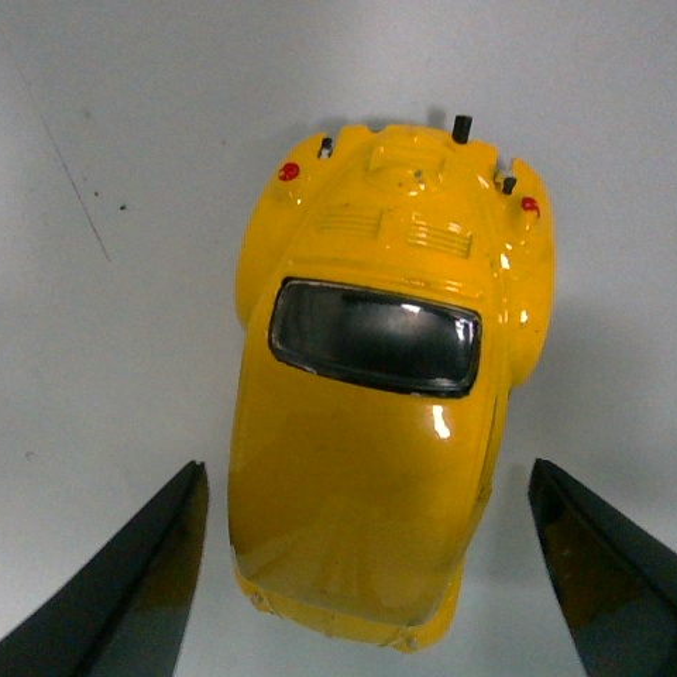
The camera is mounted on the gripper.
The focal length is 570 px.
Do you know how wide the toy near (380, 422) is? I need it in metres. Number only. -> 0.037
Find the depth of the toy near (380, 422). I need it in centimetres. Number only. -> 7.2
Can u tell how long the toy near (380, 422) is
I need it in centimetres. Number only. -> 8.2
